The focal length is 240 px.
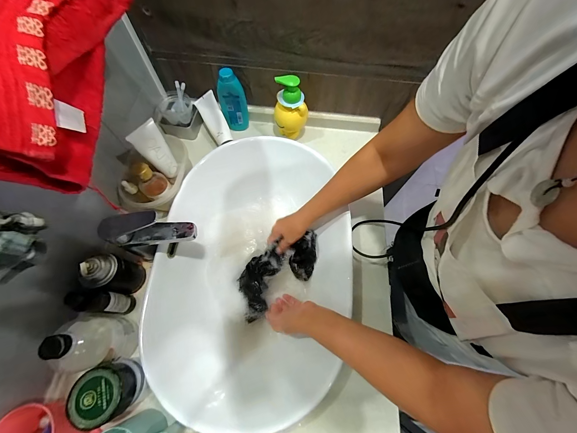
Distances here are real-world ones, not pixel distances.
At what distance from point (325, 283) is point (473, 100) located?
39.2 cm

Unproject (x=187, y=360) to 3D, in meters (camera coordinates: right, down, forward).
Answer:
(-0.189, 0.270, 0.459)

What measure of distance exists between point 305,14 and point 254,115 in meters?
0.27

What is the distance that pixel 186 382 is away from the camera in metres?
0.43

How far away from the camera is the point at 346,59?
0.53 meters

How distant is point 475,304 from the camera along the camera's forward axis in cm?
23.7

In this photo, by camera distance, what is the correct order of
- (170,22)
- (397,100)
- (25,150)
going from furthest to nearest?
(397,100) → (170,22) → (25,150)

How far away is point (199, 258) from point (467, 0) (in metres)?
0.71

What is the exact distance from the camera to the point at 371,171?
42.0 cm

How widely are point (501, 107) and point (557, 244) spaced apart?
4.63 inches

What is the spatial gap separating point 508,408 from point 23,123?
47.4 cm

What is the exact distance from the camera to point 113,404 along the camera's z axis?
0.35 metres

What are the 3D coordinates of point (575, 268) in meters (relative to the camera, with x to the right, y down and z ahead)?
(0.194, 0.035, 0.166)

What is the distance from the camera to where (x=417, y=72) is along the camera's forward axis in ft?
1.75

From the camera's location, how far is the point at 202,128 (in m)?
0.68

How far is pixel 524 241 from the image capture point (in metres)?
0.20

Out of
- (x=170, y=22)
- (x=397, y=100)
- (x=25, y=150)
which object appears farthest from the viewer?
(x=397, y=100)

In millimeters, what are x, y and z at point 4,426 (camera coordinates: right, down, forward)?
(-392, 289, 337)

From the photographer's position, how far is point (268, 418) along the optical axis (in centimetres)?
38.9

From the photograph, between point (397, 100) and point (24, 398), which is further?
point (397, 100)

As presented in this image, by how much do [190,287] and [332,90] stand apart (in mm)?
576

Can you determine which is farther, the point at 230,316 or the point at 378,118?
the point at 378,118

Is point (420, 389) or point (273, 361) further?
point (273, 361)
